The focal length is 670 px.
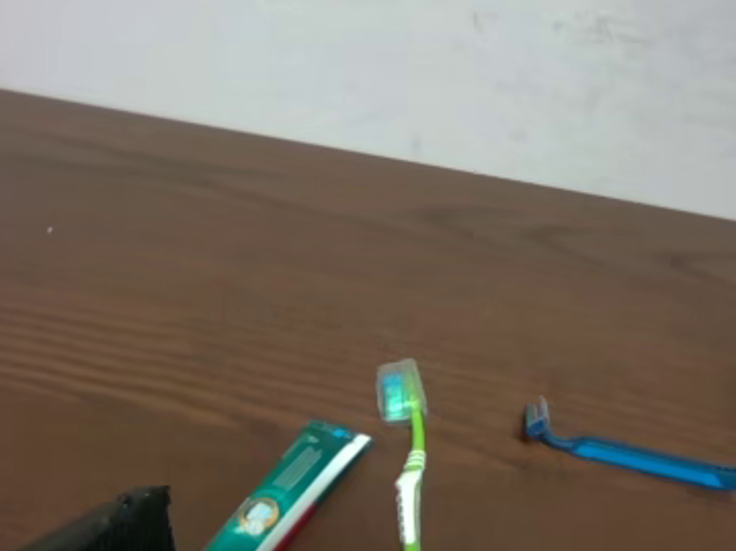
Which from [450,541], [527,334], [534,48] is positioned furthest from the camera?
[534,48]

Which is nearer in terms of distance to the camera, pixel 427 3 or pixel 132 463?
pixel 132 463

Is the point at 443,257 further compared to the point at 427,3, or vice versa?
the point at 427,3

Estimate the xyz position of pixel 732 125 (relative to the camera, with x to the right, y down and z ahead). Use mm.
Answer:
(317, -131, 537)

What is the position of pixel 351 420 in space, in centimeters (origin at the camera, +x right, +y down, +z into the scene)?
(-0.7, 7.2, 33.6)

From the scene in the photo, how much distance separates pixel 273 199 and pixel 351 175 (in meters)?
0.08

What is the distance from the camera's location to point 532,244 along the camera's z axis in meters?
0.51

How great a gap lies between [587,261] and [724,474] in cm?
21.6

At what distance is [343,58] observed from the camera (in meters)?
0.58

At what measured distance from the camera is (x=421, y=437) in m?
0.32

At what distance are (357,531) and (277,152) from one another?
391 millimetres

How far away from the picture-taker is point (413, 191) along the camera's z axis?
0.56m

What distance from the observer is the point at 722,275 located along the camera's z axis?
0.49 meters

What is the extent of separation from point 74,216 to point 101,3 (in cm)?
22.1

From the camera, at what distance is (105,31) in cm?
60.9

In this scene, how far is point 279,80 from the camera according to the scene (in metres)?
0.60

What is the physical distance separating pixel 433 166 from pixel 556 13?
0.17 meters

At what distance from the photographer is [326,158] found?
0.60 meters

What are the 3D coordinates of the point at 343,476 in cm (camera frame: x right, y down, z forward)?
(-1.0, 8.9, 29.9)

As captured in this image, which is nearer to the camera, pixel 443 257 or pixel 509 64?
pixel 443 257

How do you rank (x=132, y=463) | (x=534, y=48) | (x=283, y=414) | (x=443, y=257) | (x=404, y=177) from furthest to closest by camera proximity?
(x=404, y=177)
(x=534, y=48)
(x=443, y=257)
(x=283, y=414)
(x=132, y=463)

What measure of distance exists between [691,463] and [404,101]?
0.39 meters

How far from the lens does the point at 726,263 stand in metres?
0.51
